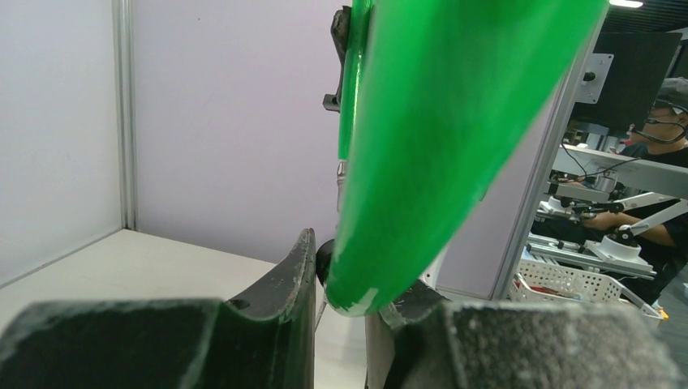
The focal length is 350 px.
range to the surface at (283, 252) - 37.6 inches.
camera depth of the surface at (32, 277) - 27.8 inches.
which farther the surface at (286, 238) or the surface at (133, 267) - The surface at (286, 238).
